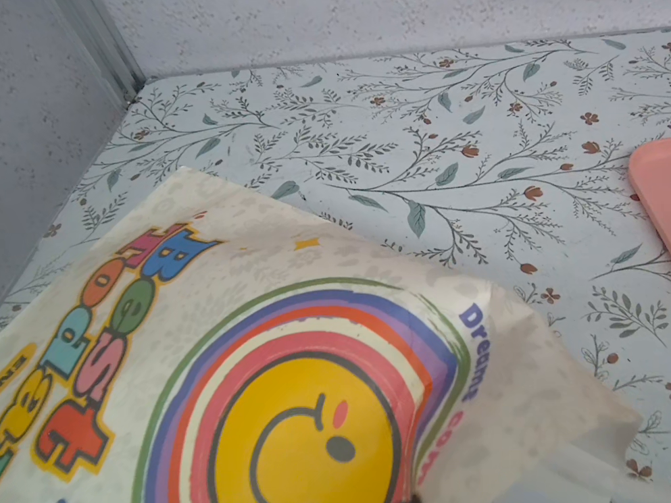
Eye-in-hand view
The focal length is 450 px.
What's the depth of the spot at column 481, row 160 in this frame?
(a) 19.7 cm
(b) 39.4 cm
(b)

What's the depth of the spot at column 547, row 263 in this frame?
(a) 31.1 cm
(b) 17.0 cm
(a)

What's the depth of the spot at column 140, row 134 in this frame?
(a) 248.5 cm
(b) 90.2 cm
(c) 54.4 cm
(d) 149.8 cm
(c)

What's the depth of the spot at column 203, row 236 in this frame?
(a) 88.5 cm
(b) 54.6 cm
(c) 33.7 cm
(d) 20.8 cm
(d)

